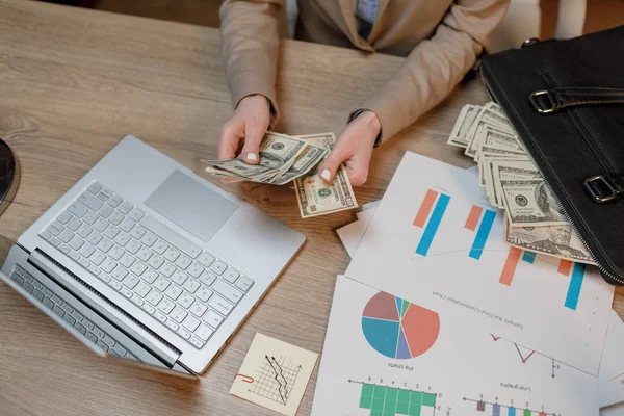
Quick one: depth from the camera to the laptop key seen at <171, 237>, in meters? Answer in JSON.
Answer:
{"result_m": 0.918}
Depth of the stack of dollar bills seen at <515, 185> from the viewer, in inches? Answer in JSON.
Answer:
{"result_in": 36.1}
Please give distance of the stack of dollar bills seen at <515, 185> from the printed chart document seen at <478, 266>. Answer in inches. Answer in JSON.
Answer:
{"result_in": 4.2}
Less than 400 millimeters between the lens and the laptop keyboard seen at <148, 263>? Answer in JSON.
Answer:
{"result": false}
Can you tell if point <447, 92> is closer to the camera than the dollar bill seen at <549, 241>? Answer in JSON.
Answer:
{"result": false}
